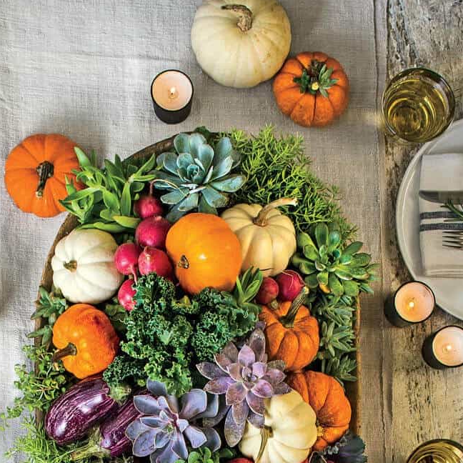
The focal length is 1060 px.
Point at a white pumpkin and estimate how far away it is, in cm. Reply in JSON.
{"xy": [241, 36], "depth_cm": 129.5}
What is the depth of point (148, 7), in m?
1.375
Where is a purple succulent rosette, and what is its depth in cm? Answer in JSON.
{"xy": [244, 384], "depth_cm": 108.9}
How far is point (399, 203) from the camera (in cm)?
135.4
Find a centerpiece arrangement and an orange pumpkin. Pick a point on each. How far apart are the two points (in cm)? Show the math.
Centerpiece arrangement: pixel (195, 374), depth ≈ 112.2 cm
Orange pumpkin: pixel (324, 404), depth ≈ 117.9 cm
Difference across the image ≈ 14.6 cm
Depth difference = 117.9 - 112.2 = 5.7 cm
Distance = sqrt(difference across the image^2 + depth difference^2) = sqrt(14.6^2 + 5.7^2) = 15.7 cm
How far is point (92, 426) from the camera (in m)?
1.183
